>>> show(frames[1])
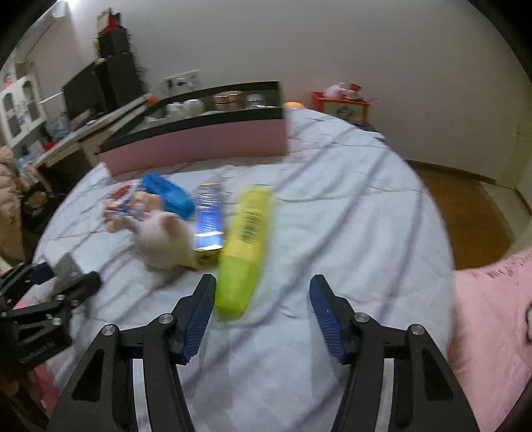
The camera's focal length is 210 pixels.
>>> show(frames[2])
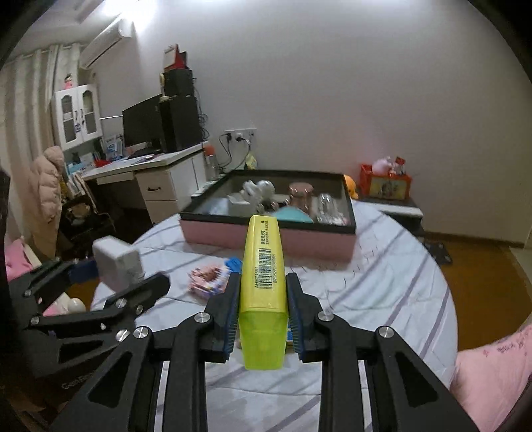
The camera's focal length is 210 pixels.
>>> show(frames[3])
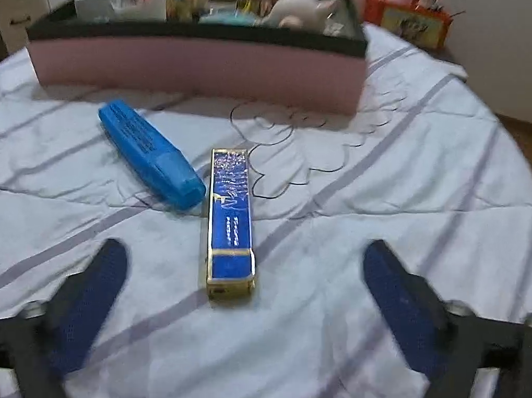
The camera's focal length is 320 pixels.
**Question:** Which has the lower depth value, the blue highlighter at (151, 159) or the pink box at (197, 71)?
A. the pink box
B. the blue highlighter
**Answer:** B.

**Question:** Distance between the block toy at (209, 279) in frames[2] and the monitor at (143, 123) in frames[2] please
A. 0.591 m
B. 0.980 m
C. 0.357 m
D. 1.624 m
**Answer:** D.

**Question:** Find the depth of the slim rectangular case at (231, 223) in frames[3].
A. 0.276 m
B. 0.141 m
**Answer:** B.

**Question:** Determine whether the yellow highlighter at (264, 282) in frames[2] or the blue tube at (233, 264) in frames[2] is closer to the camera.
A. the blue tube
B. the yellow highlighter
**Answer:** B.

